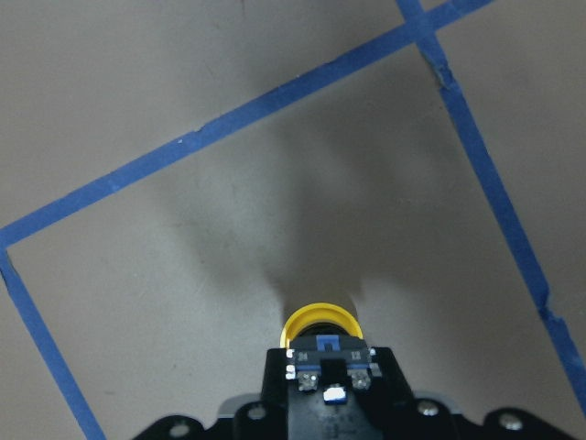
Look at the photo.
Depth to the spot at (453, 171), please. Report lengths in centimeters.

21.2 centimeters

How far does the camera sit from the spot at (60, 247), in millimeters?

219 millimeters

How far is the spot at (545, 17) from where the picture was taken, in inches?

8.1 inches

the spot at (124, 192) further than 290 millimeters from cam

no

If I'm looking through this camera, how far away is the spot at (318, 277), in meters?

0.218 meters

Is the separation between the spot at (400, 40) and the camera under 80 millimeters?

no

